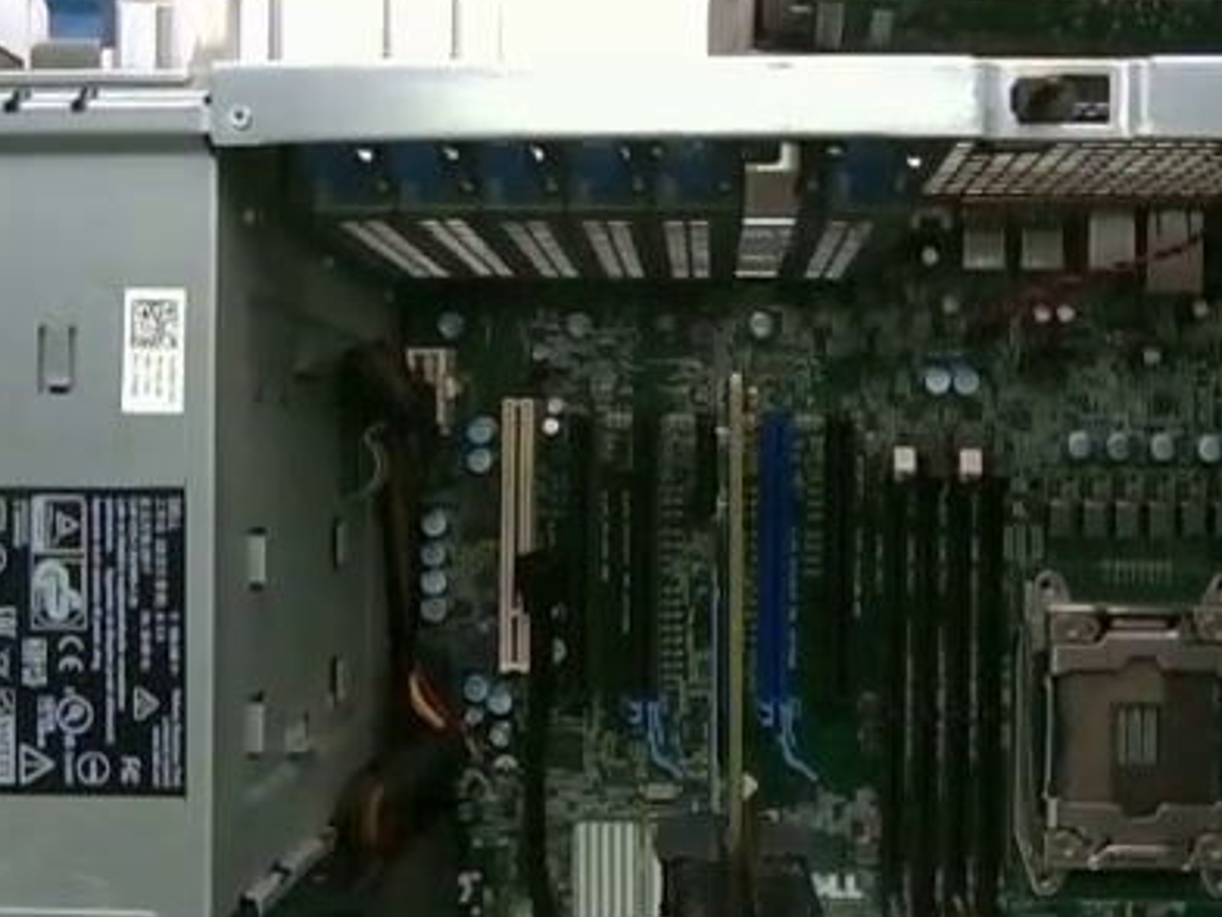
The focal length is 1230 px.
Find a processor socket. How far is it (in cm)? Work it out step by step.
Location: (1136, 740)
Opposite edges: (1136, 867), (1140, 605)
Size in the image = sqrt((1140 - 1136)^2 + (867 - 605)^2) = 262 px
Actual size: about 8.3 cm
Depth = focal length * actual size / size in the image = 1230 * 8.3 / 262 = 39.0 cm
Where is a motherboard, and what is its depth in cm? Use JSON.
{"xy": [983, 578], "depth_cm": 39.2}
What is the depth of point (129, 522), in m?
0.26
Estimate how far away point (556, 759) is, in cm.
39.7
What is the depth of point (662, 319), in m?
0.40
